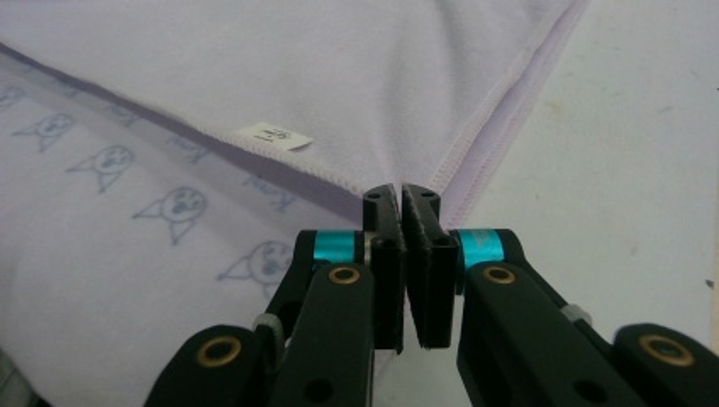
Operator: Where along the depth axis is the towel @ (338, 66), counting from the camera (centimetres)? Tell me briefly.
Robot: 22.0 centimeters from the camera.
Operator: How far apart, point to point, are the towel @ (338, 66) and the small white label @ (273, 136) (centimetres)? Answer in a sentence.
Robot: That's roughly 7.0 centimeters.
Operator: Camera distance of the small white label @ (273, 136) (centimetres)? Tell me briefly.
Robot: Close to 17.9 centimeters.
Operator: So how far is the spot at (504, 267) from the spot at (418, 272) (centimetres)? Answer in a sentence.
Robot: The distance is about 1.9 centimeters.
Operator: In three-dimensional space, how far apart are the spot at (234, 170) and the spot at (217, 24) (centimetres)? Tell me briefly.
Robot: Around 15.1 centimeters, point to point.
